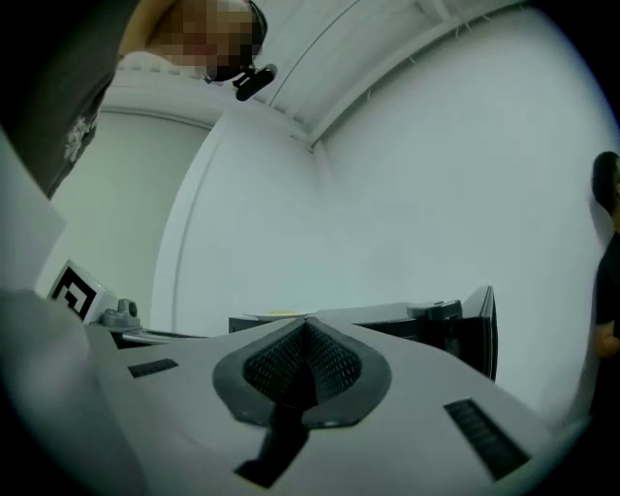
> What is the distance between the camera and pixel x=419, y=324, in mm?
Depth: 138 mm.
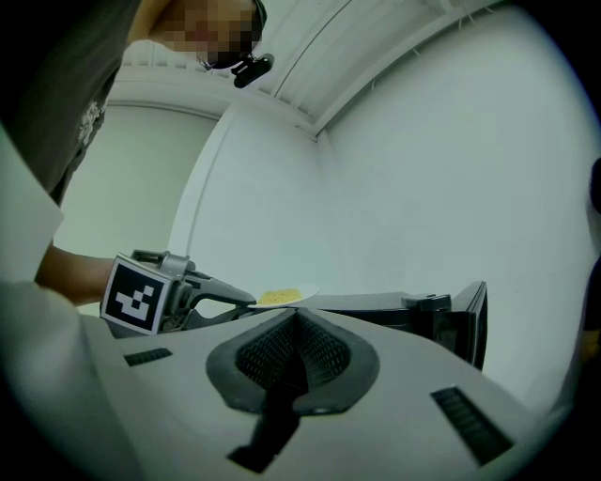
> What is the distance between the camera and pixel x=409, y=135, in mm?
Depth: 658 mm.
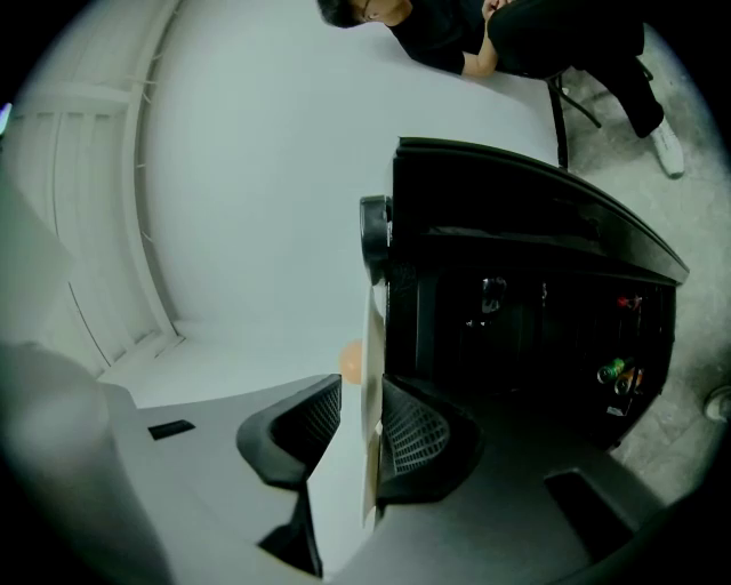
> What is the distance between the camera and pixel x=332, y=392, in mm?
Depth: 90 mm.
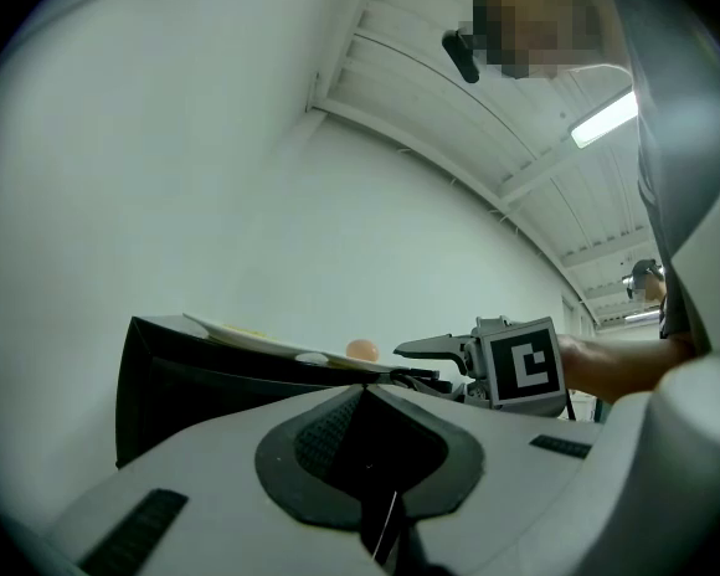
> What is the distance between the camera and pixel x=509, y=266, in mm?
Depth: 1546 mm.
